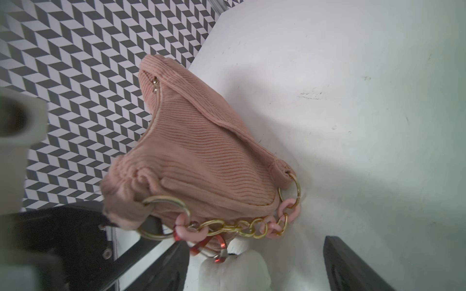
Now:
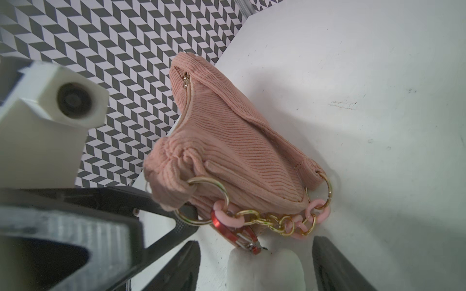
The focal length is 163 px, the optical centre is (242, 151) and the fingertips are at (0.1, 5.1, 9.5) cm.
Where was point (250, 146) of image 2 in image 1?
[219, 152]
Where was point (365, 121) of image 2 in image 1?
[329, 110]
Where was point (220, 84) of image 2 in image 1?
[189, 88]
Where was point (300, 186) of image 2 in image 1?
[271, 188]
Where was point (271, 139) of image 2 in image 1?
[243, 141]
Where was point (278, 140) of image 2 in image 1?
[249, 143]
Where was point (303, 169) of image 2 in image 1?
[275, 170]
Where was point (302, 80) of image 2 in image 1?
[273, 75]
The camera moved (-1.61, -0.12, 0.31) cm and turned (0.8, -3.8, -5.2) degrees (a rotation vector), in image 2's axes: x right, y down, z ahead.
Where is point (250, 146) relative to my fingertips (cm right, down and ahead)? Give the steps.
Match in image 1: (219, 152)
Lens distortion: small
With the camera's turn undone = (219, 152) rotated by (-0.8, 3.8, 5.2) degrees = (230, 153)
Parallax in x = 230 - 250 = -20 px
Pixels from centre = 230 - 242 = -12 px
Depth = (focal length · move right - pixels from centre · move ahead) / parallax = (163 · (-1.61) - (-12) · 0.31) / (-20) = (-262.43 - (-3.72)) / (-20) = -258.71 / (-20) = 12.9 cm
Right of the camera = (x - centre x) · depth / focal length = (250 - 242) · 12.9 / 163 = 0.6 cm
Down from the camera = (y - centre y) · depth / focal length = (146 - 151) · 12.9 / 163 = -0.4 cm
Offset = (right, down, depth) - fingertips = (0.6, -0.4, 12.9) - (0.1, 5.1, 9.5) = (0.5, -5.5, 3.4) cm
Is that point where the fingertips would close? no
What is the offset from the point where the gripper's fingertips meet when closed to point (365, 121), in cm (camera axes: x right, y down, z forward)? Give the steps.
Match in image 1: (329, 110)
Lens distortion: small
With the camera's turn undone = (329, 110) rotated by (-0.8, 3.8, 5.2) degrees = (347, 120)
Parallax in x = 347 - 365 = -18 px
Pixels from centre = 347 - 242 = 105 px
Depth = (focal length · move right - pixels from centre · move ahead) / parallax = (163 · (-1.61) - 105 · 0.31) / (-18) = (-262.43 - 32.55) / (-18) = -294.98 / (-18) = 16.4 cm
Right of the camera ≈ 12.3 cm
Down from the camera ≈ -2.8 cm
Offset = (right, down, depth) - fingertips = (12.3, -2.8, 16.4) - (0.1, 5.1, 9.5) = (12.2, -7.9, 6.9) cm
Is that point where the fingertips would close? no
